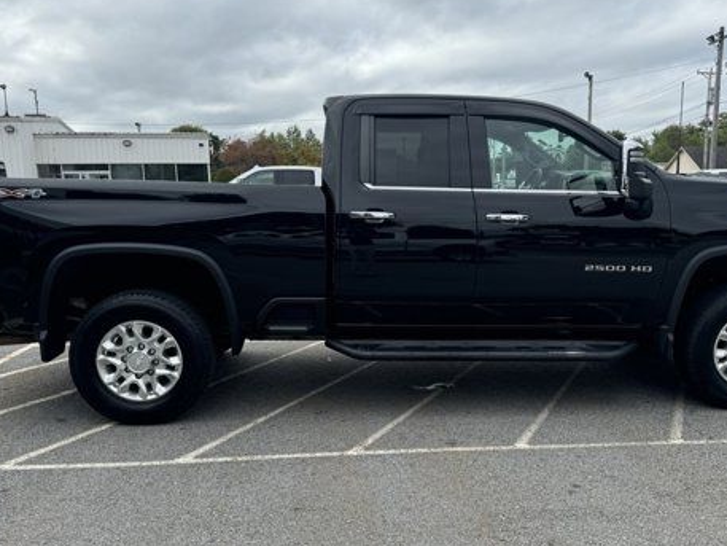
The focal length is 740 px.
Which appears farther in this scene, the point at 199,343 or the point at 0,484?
the point at 199,343

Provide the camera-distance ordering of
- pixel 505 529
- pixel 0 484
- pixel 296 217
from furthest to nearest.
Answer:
pixel 296 217 → pixel 0 484 → pixel 505 529

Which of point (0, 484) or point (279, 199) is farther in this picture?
point (279, 199)

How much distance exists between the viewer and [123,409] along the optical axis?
16.0ft

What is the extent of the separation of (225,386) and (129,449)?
1.48 m

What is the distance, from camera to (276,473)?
4143 millimetres

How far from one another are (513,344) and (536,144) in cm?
136

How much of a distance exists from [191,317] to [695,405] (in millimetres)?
3583

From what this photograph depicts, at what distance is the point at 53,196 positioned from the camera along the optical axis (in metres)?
4.76

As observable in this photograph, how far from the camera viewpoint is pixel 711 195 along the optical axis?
193 inches

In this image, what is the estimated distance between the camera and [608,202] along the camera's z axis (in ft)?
15.8

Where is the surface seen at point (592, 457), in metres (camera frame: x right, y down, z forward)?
(1.34, 1.08, 4.27)

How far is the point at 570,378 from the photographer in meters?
6.05

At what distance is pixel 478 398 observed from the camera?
18.0ft

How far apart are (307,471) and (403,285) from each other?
139 centimetres

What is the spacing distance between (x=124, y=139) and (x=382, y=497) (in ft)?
117

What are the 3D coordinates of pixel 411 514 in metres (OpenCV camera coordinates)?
(0.23, 1.18, 3.57)

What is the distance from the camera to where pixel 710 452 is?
430 cm

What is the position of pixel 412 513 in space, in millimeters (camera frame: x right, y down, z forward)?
(242, 1179, 3593)

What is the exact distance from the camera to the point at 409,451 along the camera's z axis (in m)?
4.43

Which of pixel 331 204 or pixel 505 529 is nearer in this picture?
pixel 505 529

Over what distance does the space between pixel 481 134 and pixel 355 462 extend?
2.30 meters

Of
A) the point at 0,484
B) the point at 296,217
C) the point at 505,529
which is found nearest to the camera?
the point at 505,529
